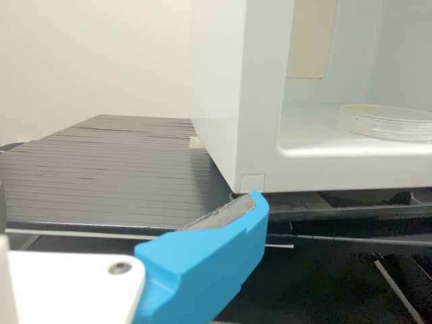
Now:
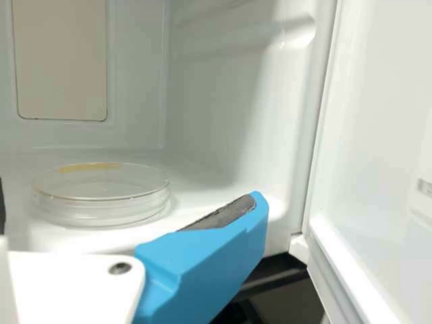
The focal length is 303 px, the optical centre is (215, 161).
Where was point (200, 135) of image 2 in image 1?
[419, 88]
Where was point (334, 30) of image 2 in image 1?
out of view
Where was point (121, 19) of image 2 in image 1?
out of view
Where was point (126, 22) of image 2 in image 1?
out of view
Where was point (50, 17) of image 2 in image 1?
out of view
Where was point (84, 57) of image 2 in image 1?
[316, 26]
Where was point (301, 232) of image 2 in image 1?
out of view
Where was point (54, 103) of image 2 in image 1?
[289, 64]
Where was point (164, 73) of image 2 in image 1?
[376, 36]
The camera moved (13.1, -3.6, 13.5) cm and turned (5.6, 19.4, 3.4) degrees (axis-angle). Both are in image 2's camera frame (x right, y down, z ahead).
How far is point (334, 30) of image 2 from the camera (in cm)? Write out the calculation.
Same point in image 1: out of view, so can't triangulate
Estimated depth ≈ 20.5 cm
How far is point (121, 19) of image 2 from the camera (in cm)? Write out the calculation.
Same point in image 1: out of view, so can't triangulate
Estimated depth ≈ 36.7 cm
